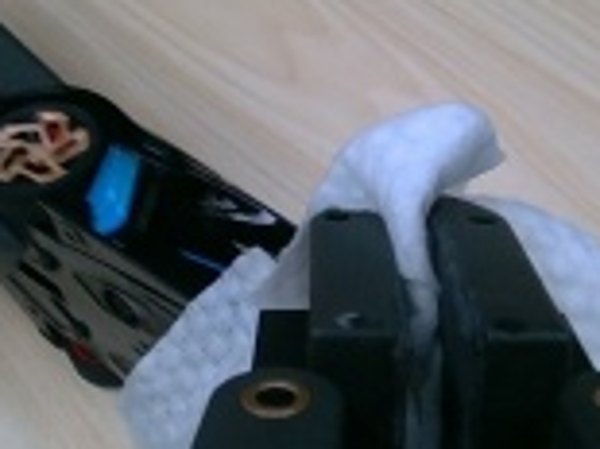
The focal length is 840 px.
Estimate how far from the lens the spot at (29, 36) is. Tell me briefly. Roughly 259 mm.
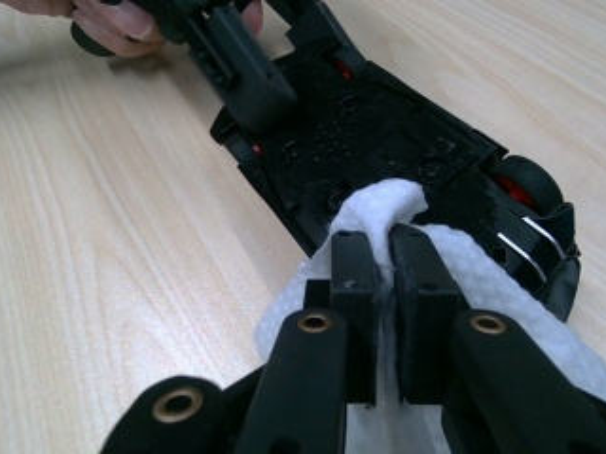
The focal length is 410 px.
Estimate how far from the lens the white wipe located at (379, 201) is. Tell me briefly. Roughly 98 mm.
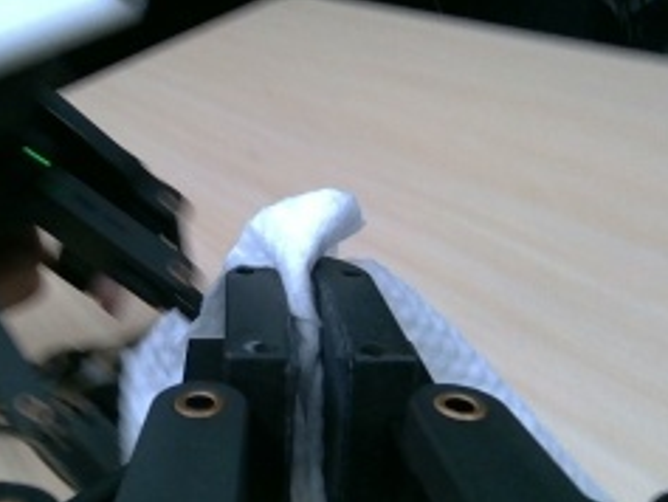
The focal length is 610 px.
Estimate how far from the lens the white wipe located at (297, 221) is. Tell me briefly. Roughly 117 mm.
